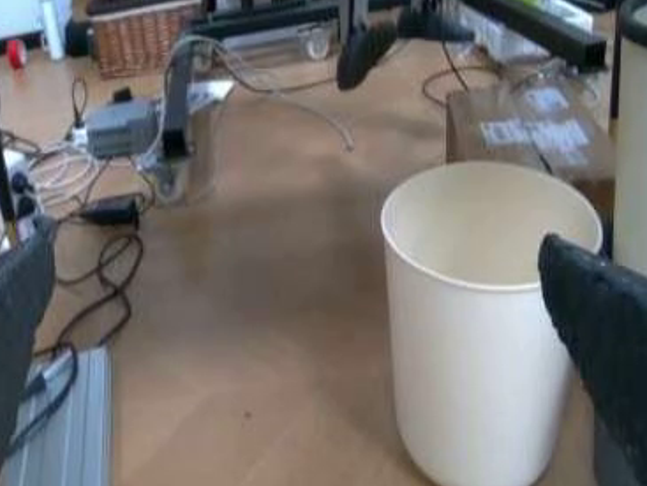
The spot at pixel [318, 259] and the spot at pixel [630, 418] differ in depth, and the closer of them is the spot at pixel [630, 418].
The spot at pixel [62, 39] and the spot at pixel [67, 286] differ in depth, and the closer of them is the spot at pixel [67, 286].
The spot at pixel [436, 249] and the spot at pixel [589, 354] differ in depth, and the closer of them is the spot at pixel [589, 354].
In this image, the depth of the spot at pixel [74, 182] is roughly 56.2 inches.
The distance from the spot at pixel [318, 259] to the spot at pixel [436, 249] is 14.8 inches.
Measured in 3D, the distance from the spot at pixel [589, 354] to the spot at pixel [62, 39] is 100.8 inches.
